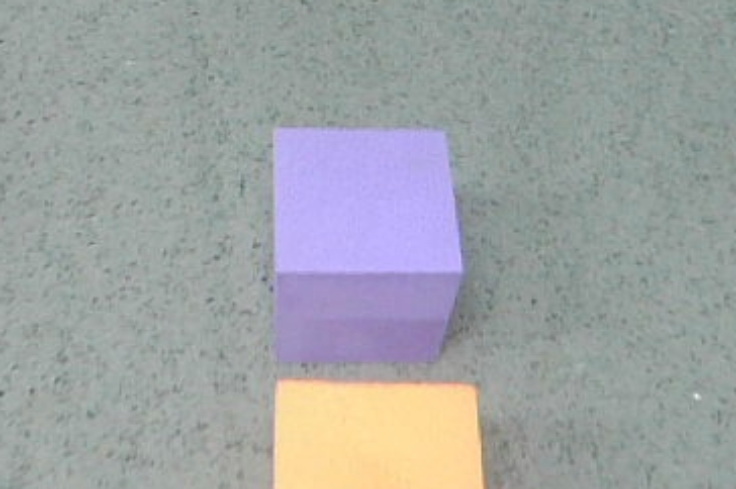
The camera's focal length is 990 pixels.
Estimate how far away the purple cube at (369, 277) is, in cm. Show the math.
True size: about 8.0 cm
Edges: (369, 130), (369, 360)
Size in the image = 360 - 130 = 230 px
Distance = focal length * true size / size in the image = 990 * 8.0 / 230 = 34.4 cm
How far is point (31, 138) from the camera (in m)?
0.406
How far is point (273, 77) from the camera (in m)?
0.431
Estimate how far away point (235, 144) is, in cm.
41.1
